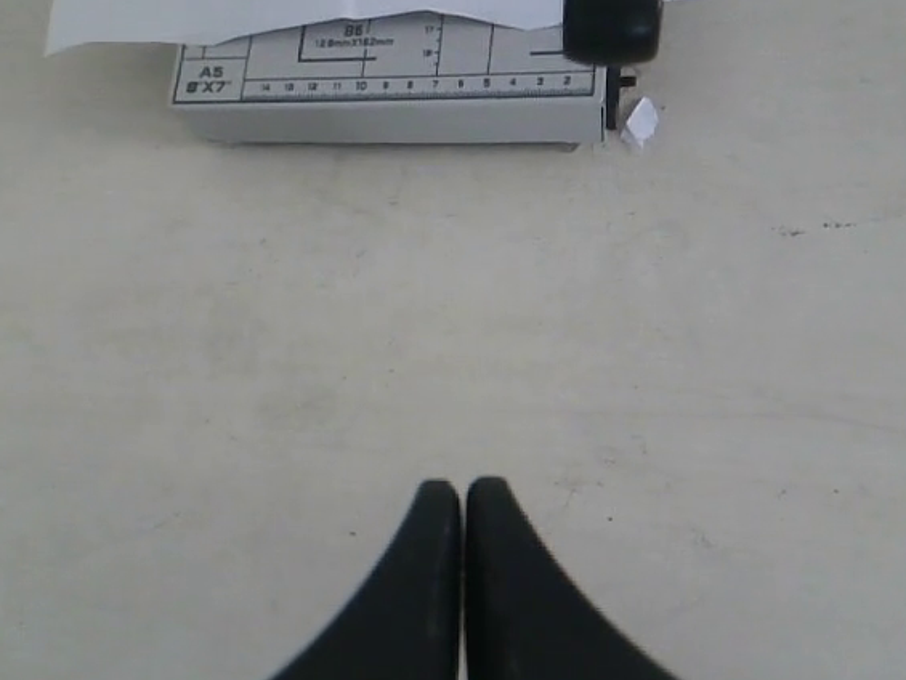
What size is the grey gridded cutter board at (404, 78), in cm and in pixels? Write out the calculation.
Physical size ≈ 17.6 cm
Opposite edges: (173, 78), (605, 78)
Size in pixels = 605 - 173 = 432 px
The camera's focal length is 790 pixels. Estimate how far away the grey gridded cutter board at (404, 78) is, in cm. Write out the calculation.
Distance from the camera = focal length * physical size / size in pixels = 790 * 17.6 / 432 = 32.2 cm
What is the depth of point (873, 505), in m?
0.272
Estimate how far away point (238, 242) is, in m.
0.350
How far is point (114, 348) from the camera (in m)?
0.349
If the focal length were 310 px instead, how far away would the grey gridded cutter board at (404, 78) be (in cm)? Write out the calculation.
Distance from the camera = focal length * physical size / size in pixels = 310 * 17.6 / 432 = 12.6 cm
